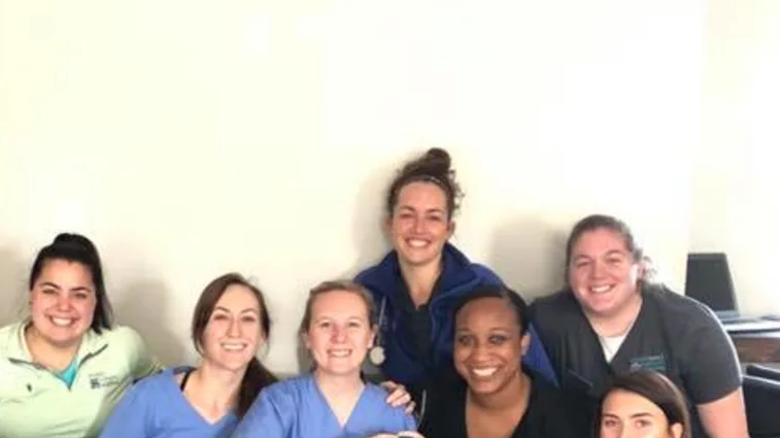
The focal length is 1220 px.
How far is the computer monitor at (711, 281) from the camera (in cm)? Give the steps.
Edge pixels: (723, 252), (723, 318)
Physical size ~ 21.8 cm
Apparent size = 318 - 252 = 66 px
Distance from the camera = focal length * physical size / apparent size = 1220 * 21.8 / 66 = 403.0 cm
